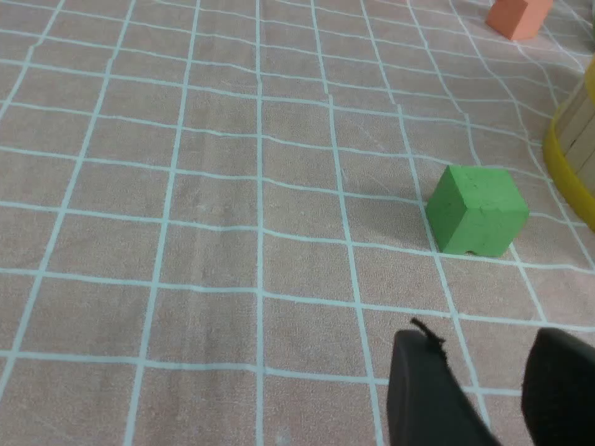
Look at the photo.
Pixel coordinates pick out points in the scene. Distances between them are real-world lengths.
Q1. Please estimate how far point x=502, y=247 lies from point x=178, y=338.
A1. ~16.9 cm.

Q2. Please estimate how far point x=64, y=339 lies from point x=215, y=70.
A2. ~22.0 cm.

Q3. Please estimate how far point x=437, y=300 lies from point x=274, y=335.
A3. ~8.3 cm.

Q4. does point x=502, y=247 sit further than 20 cm away from the lens
Answer yes or no.
A4. Yes.

Q5. Check whether point x=274, y=335 lies at a greater depth than point x=437, y=300. Answer yes or no.
A5. No.

Q6. Does point x=178, y=338 sit beyond the 30 cm mark from the camera? Answer yes or no.
A6. No.

